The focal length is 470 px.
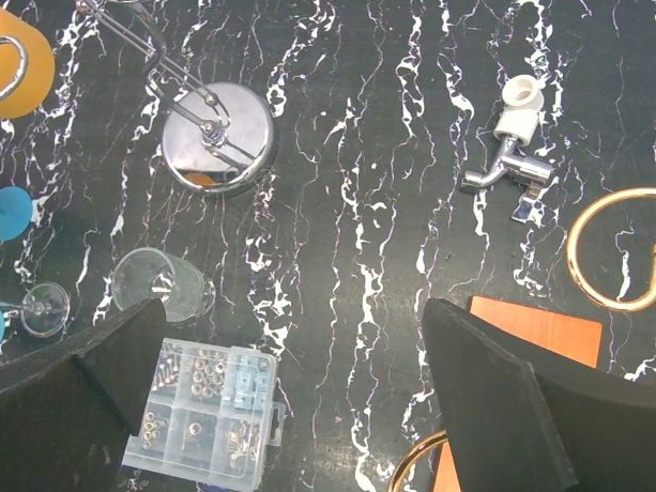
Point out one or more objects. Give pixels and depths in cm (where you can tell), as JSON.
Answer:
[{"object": "glass", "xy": [4, 62]}, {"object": "table", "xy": [293, 308], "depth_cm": 51.7}]

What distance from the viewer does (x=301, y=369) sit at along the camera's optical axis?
504 mm

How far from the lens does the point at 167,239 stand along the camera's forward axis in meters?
0.554

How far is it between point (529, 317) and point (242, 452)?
314mm

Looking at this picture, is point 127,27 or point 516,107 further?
point 127,27

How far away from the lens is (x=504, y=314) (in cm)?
46.6

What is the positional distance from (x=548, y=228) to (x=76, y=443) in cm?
49.9

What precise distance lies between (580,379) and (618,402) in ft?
0.063

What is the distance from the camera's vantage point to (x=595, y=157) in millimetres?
505

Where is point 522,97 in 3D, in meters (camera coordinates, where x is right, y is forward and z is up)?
(0.200, 0.490, 0.153)

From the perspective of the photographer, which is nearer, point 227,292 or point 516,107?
point 516,107

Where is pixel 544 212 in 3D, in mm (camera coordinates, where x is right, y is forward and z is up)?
(226, 501, 35)

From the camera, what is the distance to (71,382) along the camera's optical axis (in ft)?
0.284

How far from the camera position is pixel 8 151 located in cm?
61.2

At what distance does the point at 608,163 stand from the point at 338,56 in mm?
323

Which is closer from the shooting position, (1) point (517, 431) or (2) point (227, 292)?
(1) point (517, 431)

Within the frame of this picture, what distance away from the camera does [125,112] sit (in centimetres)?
59.7

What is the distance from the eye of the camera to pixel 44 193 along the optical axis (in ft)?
1.940
